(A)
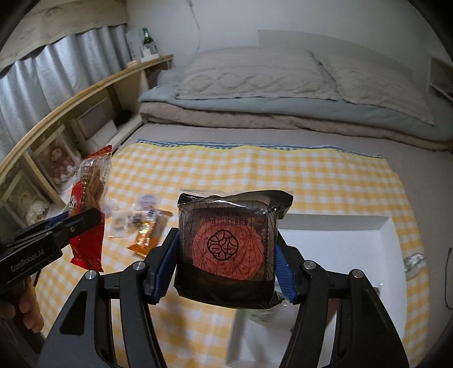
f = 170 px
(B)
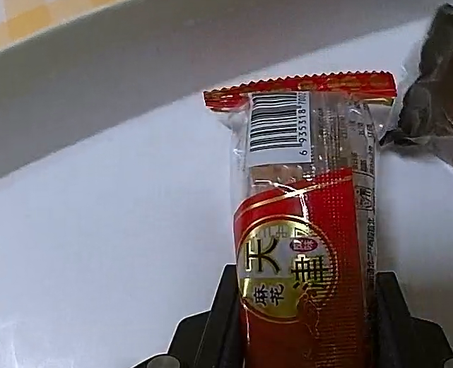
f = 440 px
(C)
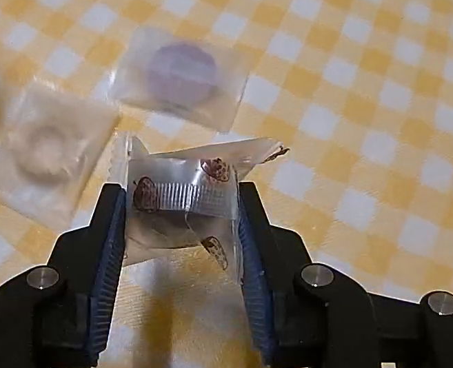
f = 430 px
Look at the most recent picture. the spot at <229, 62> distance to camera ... 25.1 centimetres
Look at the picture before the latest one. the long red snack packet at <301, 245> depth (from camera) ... 10.2 centimetres
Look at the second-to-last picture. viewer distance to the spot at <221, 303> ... 10.5 centimetres
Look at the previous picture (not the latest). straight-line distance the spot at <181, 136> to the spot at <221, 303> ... 6.7 centimetres
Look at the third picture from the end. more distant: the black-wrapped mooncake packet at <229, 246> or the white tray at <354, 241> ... the white tray
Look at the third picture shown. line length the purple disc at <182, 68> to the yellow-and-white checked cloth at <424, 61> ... 16.2 centimetres
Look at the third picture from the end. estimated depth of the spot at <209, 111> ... 68.0 centimetres
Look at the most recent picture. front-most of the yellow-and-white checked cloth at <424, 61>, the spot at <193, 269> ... the spot at <193, 269>
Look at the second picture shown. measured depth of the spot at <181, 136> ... 15.4 centimetres
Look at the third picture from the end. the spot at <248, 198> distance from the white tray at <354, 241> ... 33.6 centimetres
